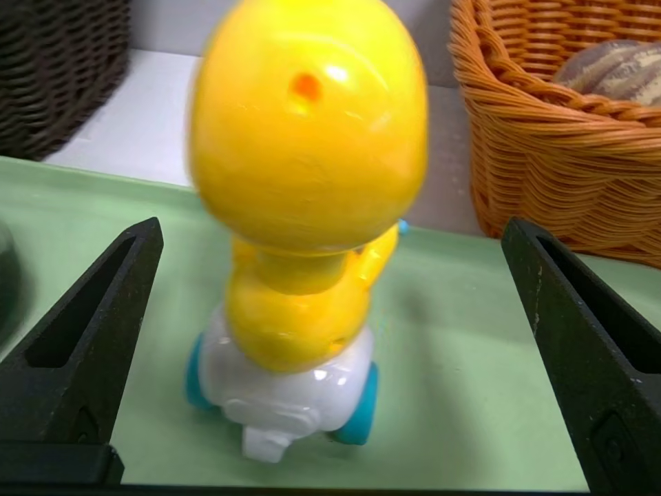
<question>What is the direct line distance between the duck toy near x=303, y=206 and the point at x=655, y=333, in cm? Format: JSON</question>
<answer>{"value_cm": 7.1}</answer>
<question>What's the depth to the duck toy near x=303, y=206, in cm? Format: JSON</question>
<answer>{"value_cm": 8.0}</answer>
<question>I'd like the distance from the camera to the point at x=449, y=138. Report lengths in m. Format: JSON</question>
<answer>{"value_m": 0.288}</answer>
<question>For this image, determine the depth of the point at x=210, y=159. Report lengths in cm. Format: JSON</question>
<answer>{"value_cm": 7.9}</answer>
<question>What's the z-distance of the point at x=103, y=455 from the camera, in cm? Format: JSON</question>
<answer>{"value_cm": 5.9}</answer>
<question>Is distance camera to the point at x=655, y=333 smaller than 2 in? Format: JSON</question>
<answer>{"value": false}</answer>
